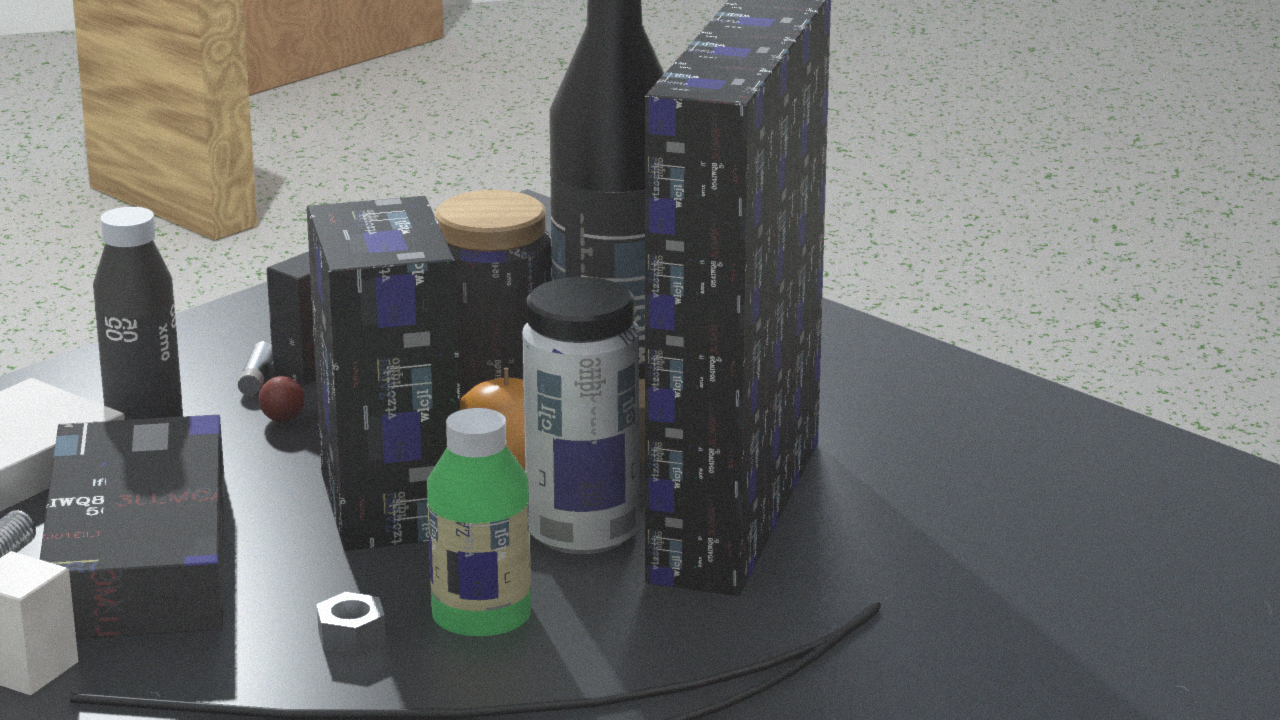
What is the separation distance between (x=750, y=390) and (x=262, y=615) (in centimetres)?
27.9

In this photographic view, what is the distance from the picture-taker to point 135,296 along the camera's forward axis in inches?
61.49

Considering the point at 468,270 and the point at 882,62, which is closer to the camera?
the point at 468,270

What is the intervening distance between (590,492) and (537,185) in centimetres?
274.0

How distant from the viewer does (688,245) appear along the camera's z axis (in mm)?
1356

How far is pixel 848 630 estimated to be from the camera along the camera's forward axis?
4.569 feet

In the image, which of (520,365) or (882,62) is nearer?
(520,365)

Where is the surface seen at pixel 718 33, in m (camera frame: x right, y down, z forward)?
(0.041, -0.170, 1.418)

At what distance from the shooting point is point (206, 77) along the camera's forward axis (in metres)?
3.860

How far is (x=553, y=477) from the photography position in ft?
4.764

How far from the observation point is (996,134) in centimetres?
437.2

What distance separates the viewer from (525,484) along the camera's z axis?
1380 millimetres

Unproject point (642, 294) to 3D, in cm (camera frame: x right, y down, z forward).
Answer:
(0.1, -3.8, 158.2)

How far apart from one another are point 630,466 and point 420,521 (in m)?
0.120

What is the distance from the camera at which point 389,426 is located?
1.452 meters

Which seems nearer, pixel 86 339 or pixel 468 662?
pixel 468 662

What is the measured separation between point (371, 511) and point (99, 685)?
0.621ft

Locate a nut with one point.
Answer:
(351, 624)
